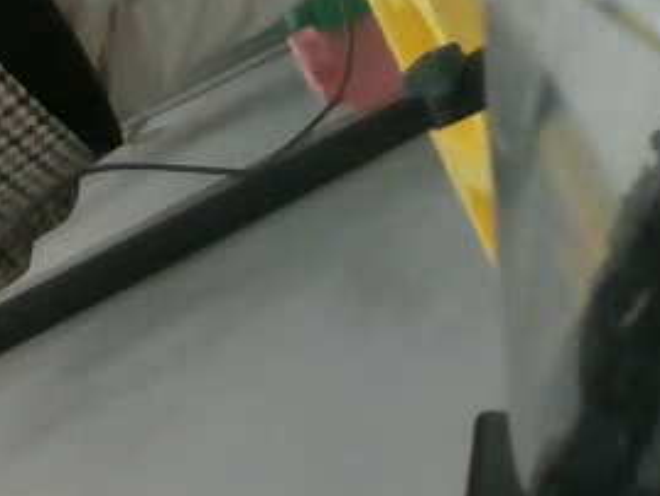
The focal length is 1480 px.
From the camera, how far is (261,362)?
174.4 centimetres

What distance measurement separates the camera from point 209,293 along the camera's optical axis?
2.032 m

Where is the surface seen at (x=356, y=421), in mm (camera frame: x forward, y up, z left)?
(1498, -174, -27)

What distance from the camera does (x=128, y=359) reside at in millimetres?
1950

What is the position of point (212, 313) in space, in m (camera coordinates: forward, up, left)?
(1.966, -0.084, 0.152)

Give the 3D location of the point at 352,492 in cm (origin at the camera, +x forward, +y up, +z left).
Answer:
(137.5, -22.4, -2.1)

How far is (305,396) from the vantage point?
1.609 m

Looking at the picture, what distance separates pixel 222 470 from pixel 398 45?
68.2 centimetres

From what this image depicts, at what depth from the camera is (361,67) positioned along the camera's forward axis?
235.8 centimetres

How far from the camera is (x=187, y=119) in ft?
10.102

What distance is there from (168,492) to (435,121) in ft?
3.007

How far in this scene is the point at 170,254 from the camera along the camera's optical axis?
2.434ft

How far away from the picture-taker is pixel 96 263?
0.742 meters

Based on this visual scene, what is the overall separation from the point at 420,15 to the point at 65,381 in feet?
3.795

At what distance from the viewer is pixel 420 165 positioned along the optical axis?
210.3 cm
